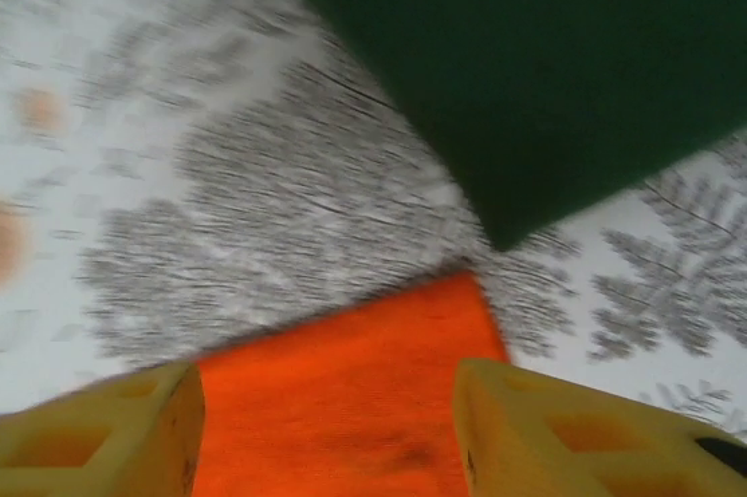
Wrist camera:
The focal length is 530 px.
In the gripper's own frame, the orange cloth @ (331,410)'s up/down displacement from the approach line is 5 cm down.
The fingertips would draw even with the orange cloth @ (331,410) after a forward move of 4 cm.
